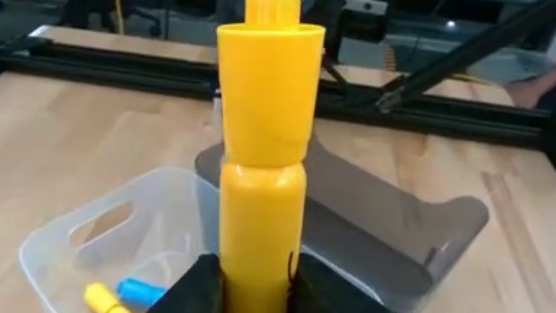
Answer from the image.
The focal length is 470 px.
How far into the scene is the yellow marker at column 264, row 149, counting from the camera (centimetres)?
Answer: 8.4 centimetres
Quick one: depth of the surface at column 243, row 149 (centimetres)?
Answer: 8.5 centimetres
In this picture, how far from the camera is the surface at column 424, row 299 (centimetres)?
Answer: 38.9 centimetres
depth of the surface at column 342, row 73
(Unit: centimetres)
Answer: 70.9 centimetres
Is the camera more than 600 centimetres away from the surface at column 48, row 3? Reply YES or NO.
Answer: NO
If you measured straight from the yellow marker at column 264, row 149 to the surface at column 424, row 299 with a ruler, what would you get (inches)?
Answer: 13.7 inches
